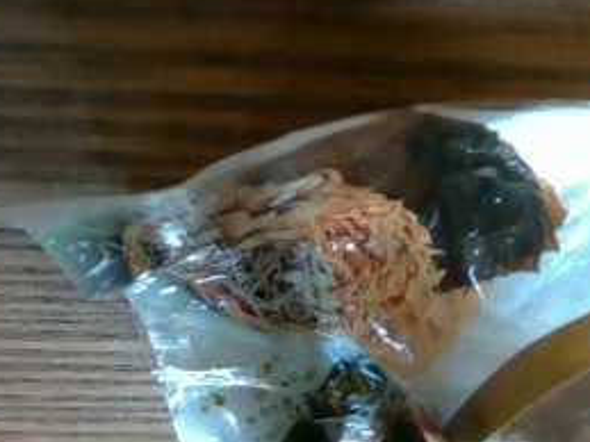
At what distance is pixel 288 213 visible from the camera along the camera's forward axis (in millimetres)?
71

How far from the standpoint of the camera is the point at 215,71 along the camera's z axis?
64 mm

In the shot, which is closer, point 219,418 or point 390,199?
point 390,199

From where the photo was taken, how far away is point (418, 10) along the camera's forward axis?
60 mm

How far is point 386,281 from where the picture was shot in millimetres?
75

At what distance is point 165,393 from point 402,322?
33mm

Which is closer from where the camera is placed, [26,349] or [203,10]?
[203,10]

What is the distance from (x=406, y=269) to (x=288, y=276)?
0.012m

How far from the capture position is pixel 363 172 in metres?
0.069

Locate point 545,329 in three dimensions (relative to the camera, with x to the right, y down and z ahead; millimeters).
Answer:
(28, 12, 80)

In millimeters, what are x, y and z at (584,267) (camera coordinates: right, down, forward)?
(30, 5, 75)

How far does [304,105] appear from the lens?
66mm

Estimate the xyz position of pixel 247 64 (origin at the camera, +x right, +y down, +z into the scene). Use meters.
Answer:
(-0.004, -0.013, 0.063)

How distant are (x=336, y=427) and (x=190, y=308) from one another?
2.3 centimetres

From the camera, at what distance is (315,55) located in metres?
0.063

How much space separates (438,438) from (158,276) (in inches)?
1.53

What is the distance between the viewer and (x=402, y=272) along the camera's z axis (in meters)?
0.075

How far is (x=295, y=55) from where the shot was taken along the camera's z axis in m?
0.063

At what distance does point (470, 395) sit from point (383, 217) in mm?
27
